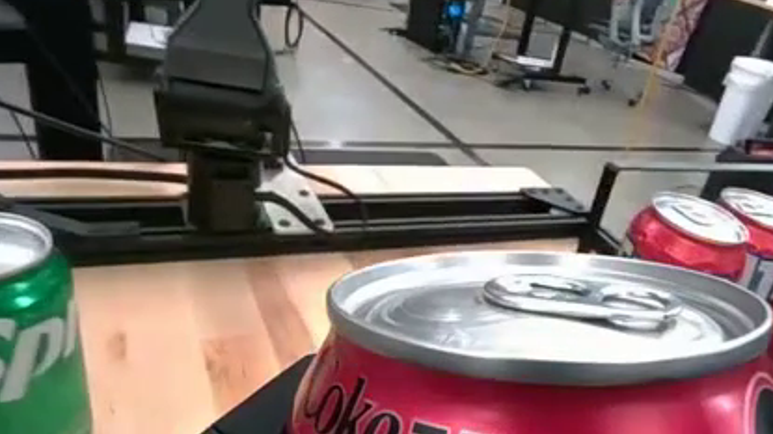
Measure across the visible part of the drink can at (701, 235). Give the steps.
True size ~ 5.8 cm
Edges: (633, 219), (744, 246)
Size in the image = sqrt((744 - 633)**2 + (246 - 219)**2) = 114 px
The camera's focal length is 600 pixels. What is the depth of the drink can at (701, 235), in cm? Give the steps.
Depth = focal length * true size / size in the image = 600 * 5.8 / 114 = 30.5 cm
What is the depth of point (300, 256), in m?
0.517
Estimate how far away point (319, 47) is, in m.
4.041
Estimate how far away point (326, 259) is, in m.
0.521
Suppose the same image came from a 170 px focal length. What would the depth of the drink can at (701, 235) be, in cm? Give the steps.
Depth = focal length * true size / size in the image = 170 * 5.8 / 114 = 8.6 cm
